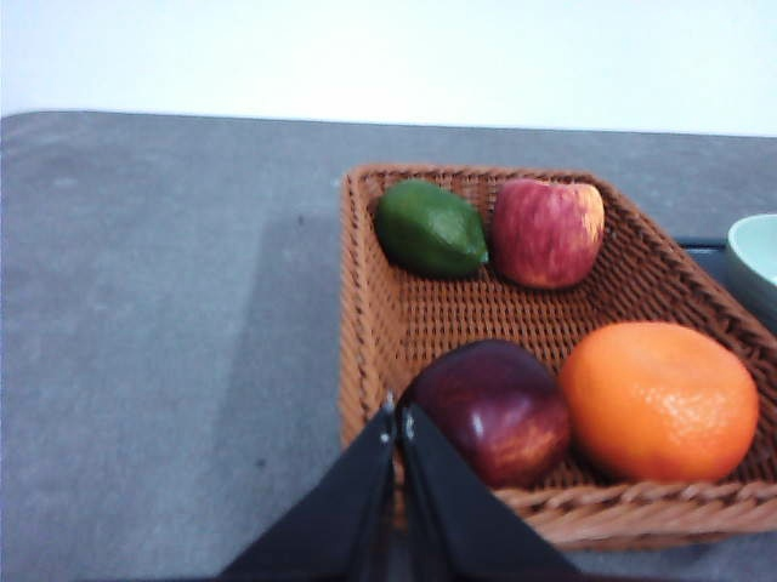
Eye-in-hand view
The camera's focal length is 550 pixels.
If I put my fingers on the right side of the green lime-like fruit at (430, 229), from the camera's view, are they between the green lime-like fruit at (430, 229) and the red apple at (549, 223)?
yes
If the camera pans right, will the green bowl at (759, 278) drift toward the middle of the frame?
yes
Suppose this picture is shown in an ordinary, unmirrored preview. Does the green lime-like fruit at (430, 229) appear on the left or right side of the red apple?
left
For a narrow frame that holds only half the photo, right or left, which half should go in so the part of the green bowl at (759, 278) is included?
right
